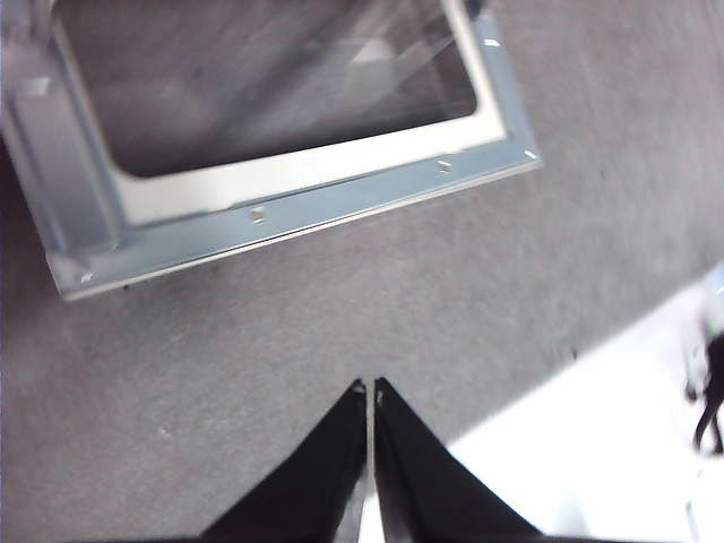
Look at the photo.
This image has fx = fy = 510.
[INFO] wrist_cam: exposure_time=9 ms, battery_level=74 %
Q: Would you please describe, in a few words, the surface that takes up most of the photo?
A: A grey, speckled flat surface
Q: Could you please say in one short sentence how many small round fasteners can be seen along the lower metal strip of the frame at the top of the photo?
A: There are two small round fasteners along the lower strip.
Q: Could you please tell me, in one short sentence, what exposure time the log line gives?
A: The log line gives an exposure time of 9 ms.
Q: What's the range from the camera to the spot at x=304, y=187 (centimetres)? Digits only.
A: 25.7
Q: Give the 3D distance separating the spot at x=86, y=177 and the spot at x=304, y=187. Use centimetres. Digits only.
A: 9.5
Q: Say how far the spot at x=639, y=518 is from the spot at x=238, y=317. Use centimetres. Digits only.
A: 36.7
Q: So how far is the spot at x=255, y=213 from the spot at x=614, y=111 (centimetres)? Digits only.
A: 38.8
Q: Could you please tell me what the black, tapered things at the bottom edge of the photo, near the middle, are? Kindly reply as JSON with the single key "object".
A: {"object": "gripper fingers"}
